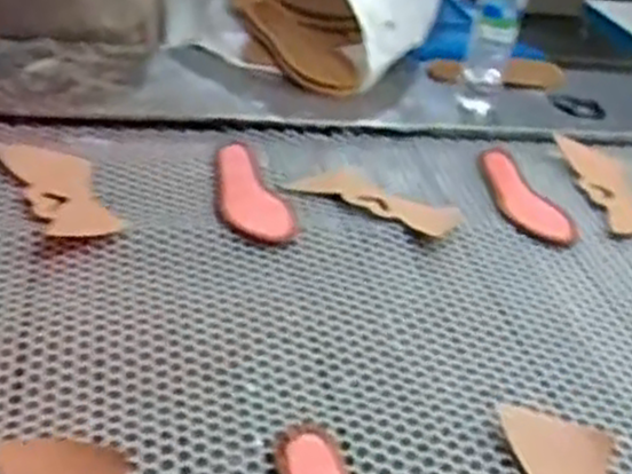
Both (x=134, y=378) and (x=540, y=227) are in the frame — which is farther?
(x=540, y=227)

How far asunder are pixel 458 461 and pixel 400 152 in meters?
0.532

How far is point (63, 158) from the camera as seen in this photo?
102.7 cm

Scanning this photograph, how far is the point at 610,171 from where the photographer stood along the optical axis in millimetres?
1145

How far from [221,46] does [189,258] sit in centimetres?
50.0

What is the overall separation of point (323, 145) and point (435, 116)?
0.200 meters

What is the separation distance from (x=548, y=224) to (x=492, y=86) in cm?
28.1

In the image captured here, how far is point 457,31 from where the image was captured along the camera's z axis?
1476mm

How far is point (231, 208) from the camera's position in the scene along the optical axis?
3.194 ft

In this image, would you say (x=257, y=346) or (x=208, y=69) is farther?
(x=208, y=69)

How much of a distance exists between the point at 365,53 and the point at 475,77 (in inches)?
6.28

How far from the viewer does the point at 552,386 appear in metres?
0.791

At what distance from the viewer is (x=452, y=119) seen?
1.228m

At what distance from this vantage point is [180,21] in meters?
1.431

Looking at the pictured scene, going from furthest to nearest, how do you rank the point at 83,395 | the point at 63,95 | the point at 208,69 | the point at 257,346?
the point at 208,69 → the point at 63,95 → the point at 257,346 → the point at 83,395

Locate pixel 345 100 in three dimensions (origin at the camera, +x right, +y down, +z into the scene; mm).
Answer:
(41, -193, 1243)

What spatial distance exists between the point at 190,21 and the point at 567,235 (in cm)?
73.1

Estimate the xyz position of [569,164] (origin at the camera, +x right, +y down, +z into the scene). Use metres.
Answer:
(0.338, -0.097, 1.160)

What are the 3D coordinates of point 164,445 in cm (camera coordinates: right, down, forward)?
(-11.6, 16.0, 68.0)

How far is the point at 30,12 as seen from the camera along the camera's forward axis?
3.785 feet

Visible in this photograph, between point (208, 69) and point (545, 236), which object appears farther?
point (208, 69)

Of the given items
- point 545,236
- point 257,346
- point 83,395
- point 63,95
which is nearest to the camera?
point 83,395

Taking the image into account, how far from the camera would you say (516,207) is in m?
1.059
